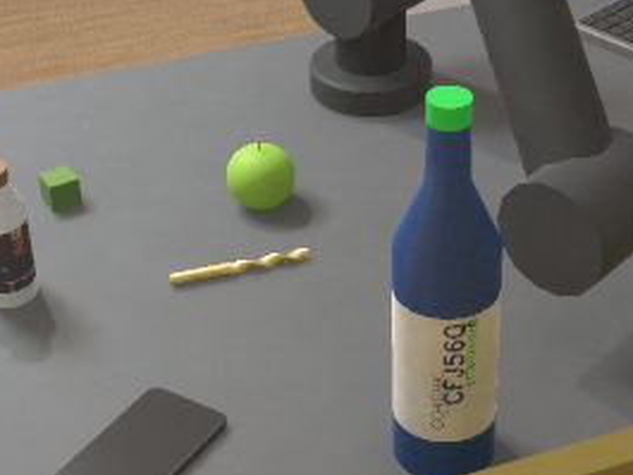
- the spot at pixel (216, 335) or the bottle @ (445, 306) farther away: The spot at pixel (216, 335)
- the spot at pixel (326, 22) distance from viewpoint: 1.52 m
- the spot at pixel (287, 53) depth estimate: 1.66 m
